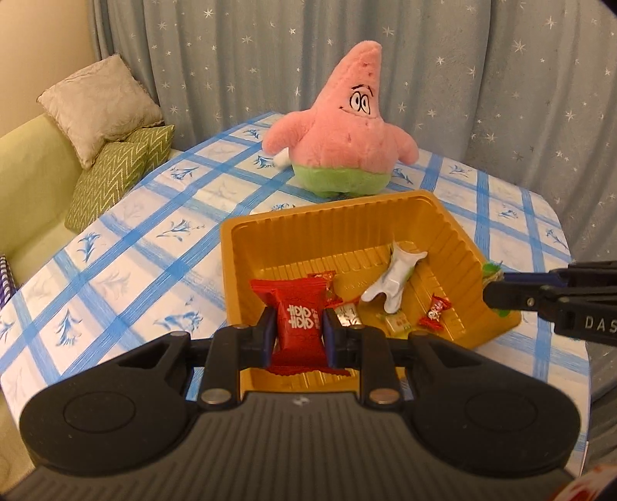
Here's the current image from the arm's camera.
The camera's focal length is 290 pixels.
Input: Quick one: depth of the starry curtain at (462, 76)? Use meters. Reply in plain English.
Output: About 0.454 m from the camera.
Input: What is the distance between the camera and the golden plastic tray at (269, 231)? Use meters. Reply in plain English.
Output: That's 0.329 m.
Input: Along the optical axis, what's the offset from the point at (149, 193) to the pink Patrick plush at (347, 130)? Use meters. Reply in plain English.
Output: -0.104 m.
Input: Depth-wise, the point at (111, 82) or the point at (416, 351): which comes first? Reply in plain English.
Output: The point at (416, 351) is closer.
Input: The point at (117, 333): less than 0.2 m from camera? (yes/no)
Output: no
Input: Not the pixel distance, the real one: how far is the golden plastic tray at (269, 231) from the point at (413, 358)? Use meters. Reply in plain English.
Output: Looks like 0.260 m.
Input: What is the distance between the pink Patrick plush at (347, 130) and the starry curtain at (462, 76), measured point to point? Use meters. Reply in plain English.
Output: Best guess: 0.349 m.
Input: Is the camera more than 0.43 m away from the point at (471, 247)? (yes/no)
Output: no
